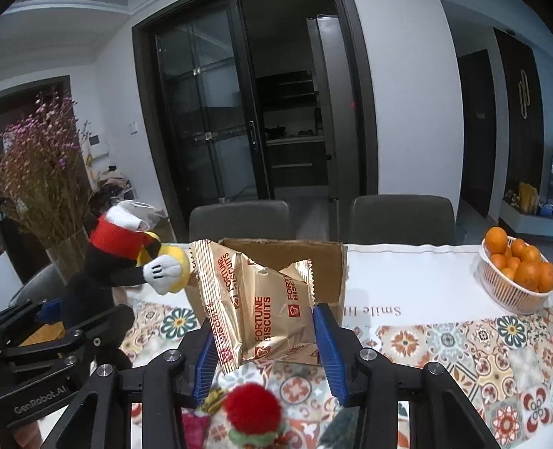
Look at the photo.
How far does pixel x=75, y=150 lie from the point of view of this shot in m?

0.369 m

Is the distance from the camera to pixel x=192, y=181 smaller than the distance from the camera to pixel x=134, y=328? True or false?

false

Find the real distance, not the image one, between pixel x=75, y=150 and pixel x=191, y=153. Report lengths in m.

1.365 m

